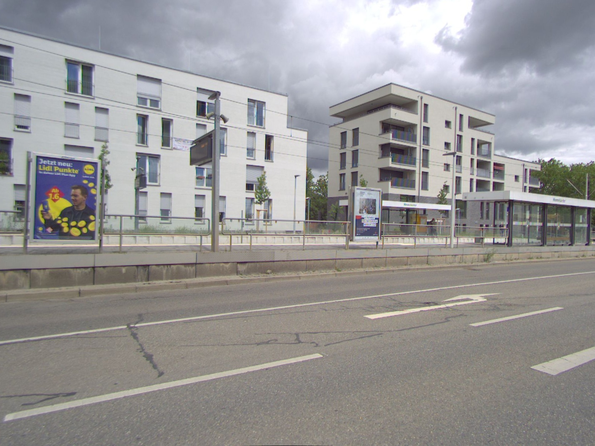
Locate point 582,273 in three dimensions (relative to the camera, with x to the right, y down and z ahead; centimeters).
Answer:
(1008, 172, 1317)

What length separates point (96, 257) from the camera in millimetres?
8346

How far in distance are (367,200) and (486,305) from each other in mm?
6498

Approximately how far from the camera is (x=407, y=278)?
10778 mm

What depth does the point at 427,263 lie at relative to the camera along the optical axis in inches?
561

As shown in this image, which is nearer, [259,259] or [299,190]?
[259,259]

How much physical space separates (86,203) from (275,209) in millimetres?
28485

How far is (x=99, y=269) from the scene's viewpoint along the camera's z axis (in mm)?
8392

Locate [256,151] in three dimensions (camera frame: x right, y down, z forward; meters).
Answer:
(-3.98, -6.61, 35.30)

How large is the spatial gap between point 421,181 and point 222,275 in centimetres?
4402

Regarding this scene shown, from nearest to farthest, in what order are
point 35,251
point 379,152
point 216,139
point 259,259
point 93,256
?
point 35,251
point 93,256
point 216,139
point 259,259
point 379,152

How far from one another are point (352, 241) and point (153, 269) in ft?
28.3

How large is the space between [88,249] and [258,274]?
4.23 meters

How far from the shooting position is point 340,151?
2093 inches

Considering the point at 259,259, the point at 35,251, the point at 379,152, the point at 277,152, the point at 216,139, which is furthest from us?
the point at 379,152

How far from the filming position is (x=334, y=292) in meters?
8.48

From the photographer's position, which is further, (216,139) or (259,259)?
(259,259)

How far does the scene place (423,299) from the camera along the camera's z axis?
7788mm

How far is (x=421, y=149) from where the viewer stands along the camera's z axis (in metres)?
49.0

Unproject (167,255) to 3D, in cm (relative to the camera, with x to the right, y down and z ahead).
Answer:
(-333, 80, 926)

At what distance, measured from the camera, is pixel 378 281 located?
10094 mm

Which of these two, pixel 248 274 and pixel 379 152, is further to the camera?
pixel 379 152

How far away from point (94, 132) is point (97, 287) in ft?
78.9
